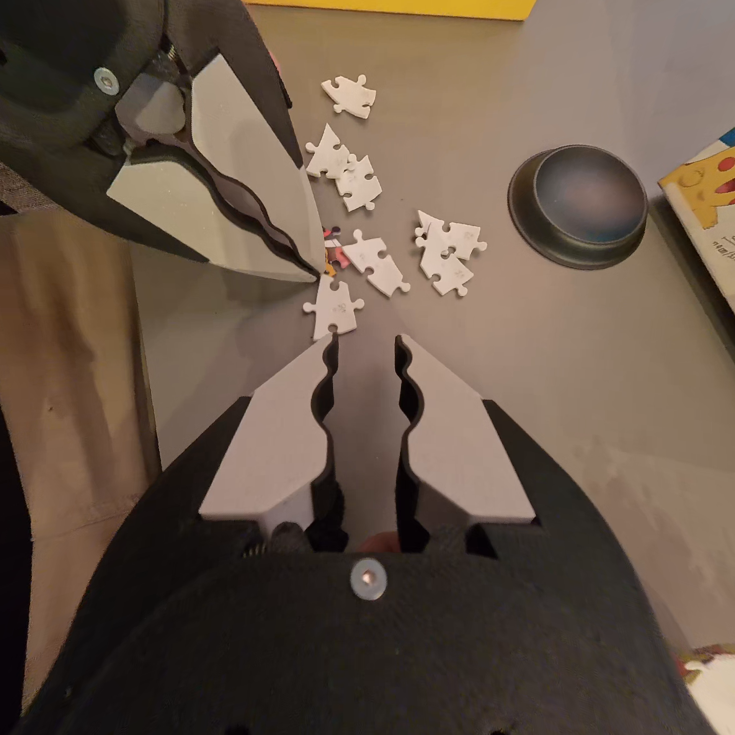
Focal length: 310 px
How far does pixel x=257, y=586 lie from the point of view of this shot? In m, please. Format: JSON
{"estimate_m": 0.049}
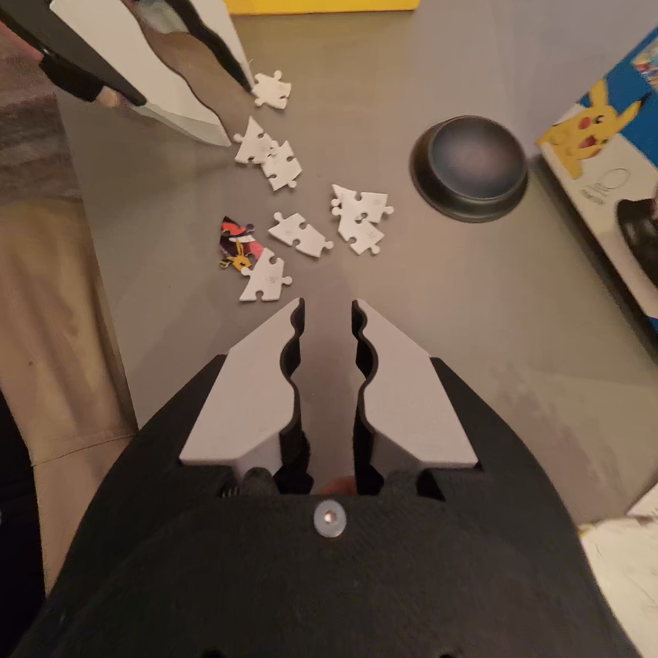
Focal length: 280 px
How far does pixel x=299, y=319 lie from the point of view of this shot? In m, please. Format: JSON
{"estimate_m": 0.122}
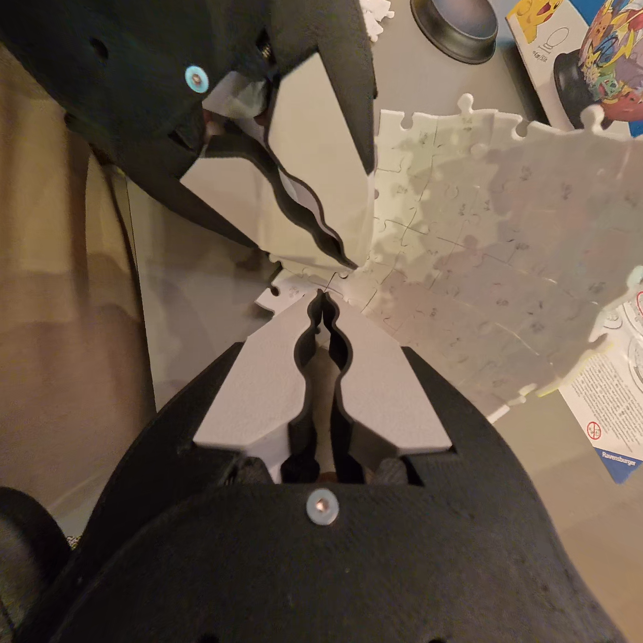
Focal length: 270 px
How far does pixel x=462, y=117 lie from the point of view of this shot? In m, please. Format: JSON
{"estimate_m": 0.111}
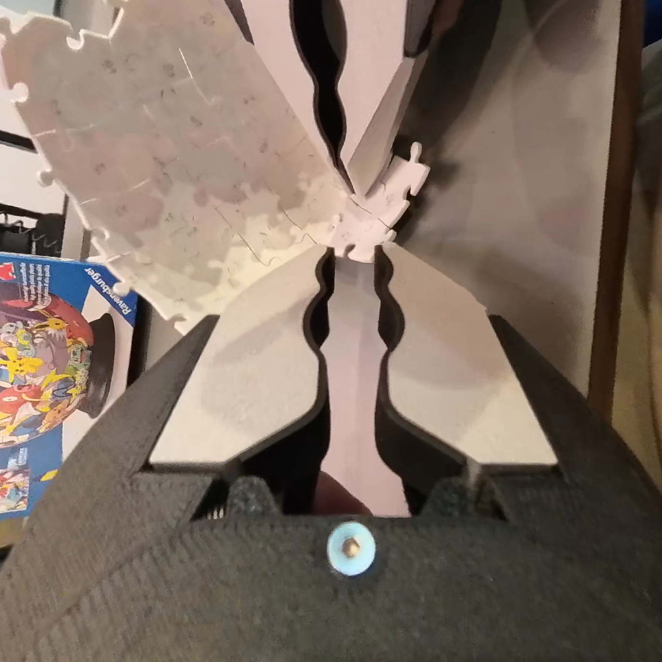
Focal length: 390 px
How far does pixel x=456, y=140 lie from the point of view of this shot? In m, please. Format: JSON
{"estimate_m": 0.131}
